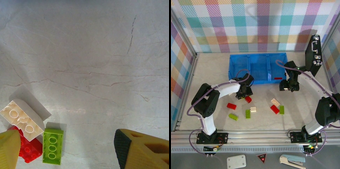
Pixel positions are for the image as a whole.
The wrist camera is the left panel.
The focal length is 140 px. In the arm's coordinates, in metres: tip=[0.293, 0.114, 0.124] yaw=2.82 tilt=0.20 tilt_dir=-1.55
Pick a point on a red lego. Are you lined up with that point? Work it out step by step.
Red lego: pixel (28, 149)
Spot straight below the gripper: (72, 88)
Gap right in the image ≈ -0.067 m
Gap up in the image ≈ -0.094 m
Image right, in the arm's axes = (cos(yaw), sin(yaw)) = (cos(2.82), sin(2.82)) = (-0.949, 0.316)
Image up, in the arm's axes = (-sin(yaw), cos(yaw)) = (-0.316, -0.949)
Move = gap right * image right + gap up * image up = -0.067 * (-0.949, 0.316) + (-0.094) * (-0.316, -0.949) = (0.093, 0.068) m
Goal = tip + move = (0.293, 0.114) + (0.093, 0.068) = (0.386, 0.182) m
Distance to move = sqrt(0.093^2 + 0.068^2) = 0.115 m
Lined up (within 0.02 m)? 0.115 >= 0.02, so no
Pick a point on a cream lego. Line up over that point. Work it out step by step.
Cream lego: pixel (23, 119)
Spot straight below the gripper: (72, 88)
Gap right in the image ≈ -0.072 m
Gap up in the image ≈ -0.044 m
Image right, in the arm's axes = (cos(yaw), sin(yaw)) = (cos(2.82), sin(2.82)) = (-0.949, 0.316)
Image up, in the arm's axes = (-sin(yaw), cos(yaw)) = (-0.316, -0.949)
Move = gap right * image right + gap up * image up = -0.072 * (-0.949, 0.316) + (-0.044) * (-0.316, -0.949) = (0.082, 0.019) m
Goal = tip + move = (0.293, 0.114) + (0.082, 0.019) = (0.375, 0.133) m
Distance to move = sqrt(0.082^2 + 0.019^2) = 0.084 m
Lined up to begin with (within 0.02 m)? 0.084 >= 0.02, so no
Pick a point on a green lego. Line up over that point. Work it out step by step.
Green lego: pixel (52, 145)
Spot straight below the gripper: (72, 88)
Gap right in the image ≈ -0.032 m
Gap up in the image ≈ -0.093 m
Image right, in the arm's axes = (cos(yaw), sin(yaw)) = (cos(2.82), sin(2.82)) = (-0.949, 0.316)
Image up, in the arm's axes = (-sin(yaw), cos(yaw)) = (-0.316, -0.949)
Move = gap right * image right + gap up * image up = -0.032 * (-0.949, 0.316) + (-0.093) * (-0.316, -0.949) = (0.060, 0.078) m
Goal = tip + move = (0.293, 0.114) + (0.060, 0.078) = (0.353, 0.192) m
Distance to move = sqrt(0.060^2 + 0.078^2) = 0.098 m
Lined up to begin with (within 0.02 m)? 0.098 >= 0.02, so no
